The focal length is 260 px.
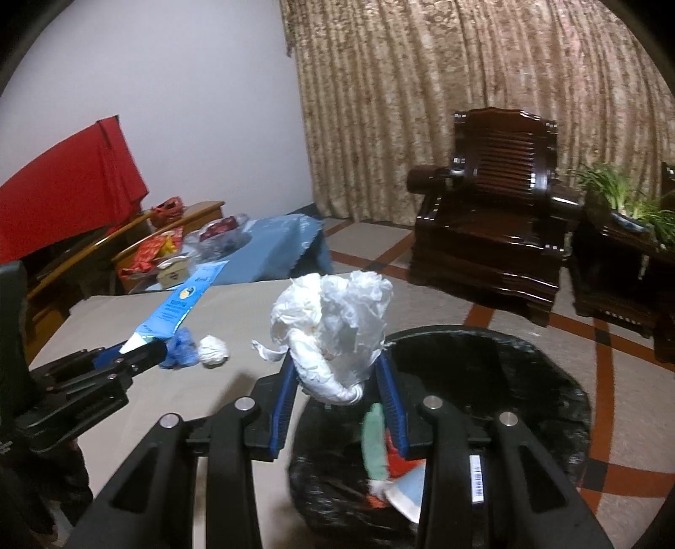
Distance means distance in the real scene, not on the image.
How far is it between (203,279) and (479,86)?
1.94 m

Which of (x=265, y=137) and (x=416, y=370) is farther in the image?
(x=265, y=137)

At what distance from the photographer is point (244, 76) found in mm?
1616

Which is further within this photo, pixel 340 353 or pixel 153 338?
pixel 153 338

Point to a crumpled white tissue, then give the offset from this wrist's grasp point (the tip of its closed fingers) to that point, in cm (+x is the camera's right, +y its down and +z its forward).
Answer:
(337,320), offset (-0.1, -2.2, -1.7)

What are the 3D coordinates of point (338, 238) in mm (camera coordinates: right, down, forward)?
(10, -407, 2125)

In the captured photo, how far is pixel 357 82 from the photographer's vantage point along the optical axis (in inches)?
67.43

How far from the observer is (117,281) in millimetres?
1222

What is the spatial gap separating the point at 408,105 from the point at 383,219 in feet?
3.49

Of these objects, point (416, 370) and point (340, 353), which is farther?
point (416, 370)

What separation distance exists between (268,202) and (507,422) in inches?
97.73

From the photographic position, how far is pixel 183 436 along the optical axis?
2.45 inches

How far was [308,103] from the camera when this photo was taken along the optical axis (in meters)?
2.13

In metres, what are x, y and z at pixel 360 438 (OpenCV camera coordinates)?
(0.032, 0.205, 0.310)

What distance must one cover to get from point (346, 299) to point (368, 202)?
7.703ft

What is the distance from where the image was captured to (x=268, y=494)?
0.709 ft

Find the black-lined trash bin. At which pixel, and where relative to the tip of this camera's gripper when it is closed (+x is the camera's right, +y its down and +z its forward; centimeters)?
(548, 380), offset (27.1, 8.2, 10.6)

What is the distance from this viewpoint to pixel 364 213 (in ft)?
7.86

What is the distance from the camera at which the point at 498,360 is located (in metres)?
0.31
